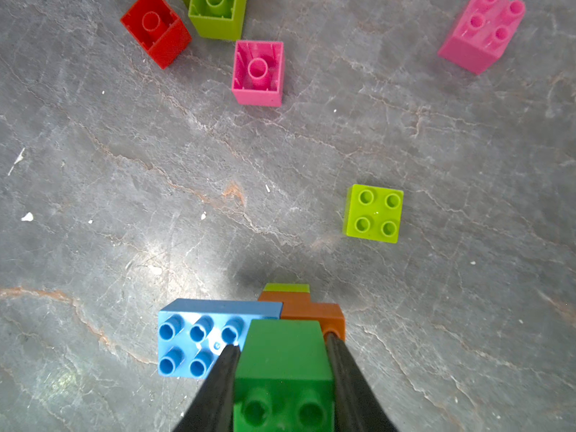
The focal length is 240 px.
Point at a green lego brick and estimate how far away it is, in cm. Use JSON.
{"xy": [283, 359], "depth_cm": 8.4}
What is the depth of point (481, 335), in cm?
16.5
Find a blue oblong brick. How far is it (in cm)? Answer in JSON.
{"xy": [197, 337], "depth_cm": 12.1}
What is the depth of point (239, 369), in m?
0.078
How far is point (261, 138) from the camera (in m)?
0.181
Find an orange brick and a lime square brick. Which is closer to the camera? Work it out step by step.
Orange brick: at (312, 310), depth ~ 12.8 cm
Lime square brick: at (372, 212), depth ~ 15.3 cm
Compare the depths: 12.8 < 15.3
Closer: orange brick
